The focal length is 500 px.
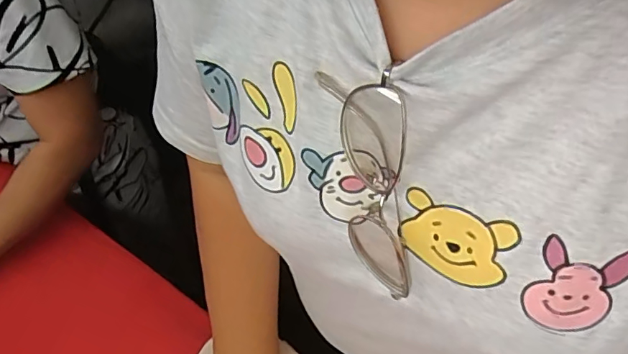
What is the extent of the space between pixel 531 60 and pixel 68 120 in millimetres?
617

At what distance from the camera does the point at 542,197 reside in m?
0.211

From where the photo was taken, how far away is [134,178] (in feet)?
3.046

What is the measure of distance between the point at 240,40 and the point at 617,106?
7.26 inches

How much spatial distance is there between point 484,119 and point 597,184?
50mm

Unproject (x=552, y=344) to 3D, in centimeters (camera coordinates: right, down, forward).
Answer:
(11.6, 8.1, 24.2)

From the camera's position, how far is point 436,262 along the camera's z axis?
26.4 centimetres

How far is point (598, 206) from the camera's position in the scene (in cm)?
20.0

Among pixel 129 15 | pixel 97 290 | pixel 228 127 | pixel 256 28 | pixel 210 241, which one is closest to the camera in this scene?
pixel 256 28

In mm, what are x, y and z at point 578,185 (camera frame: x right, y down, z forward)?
(105, 4, 198)

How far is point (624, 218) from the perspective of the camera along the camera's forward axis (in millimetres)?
203

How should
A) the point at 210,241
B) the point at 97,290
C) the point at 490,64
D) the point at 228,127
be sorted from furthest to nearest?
the point at 97,290, the point at 210,241, the point at 228,127, the point at 490,64

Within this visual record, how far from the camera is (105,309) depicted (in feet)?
2.015

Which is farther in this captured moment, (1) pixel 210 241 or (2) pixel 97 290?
(2) pixel 97 290

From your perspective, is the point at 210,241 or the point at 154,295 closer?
the point at 210,241

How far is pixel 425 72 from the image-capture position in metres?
0.211

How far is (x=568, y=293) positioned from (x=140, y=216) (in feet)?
2.868

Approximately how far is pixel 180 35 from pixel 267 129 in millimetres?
92

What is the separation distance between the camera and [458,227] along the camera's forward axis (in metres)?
0.246

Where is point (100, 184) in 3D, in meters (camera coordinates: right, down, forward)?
(-0.368, 0.013, 0.859)

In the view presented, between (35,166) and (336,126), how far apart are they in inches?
20.98

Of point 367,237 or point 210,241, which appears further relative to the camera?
point 210,241

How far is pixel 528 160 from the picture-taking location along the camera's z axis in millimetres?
210
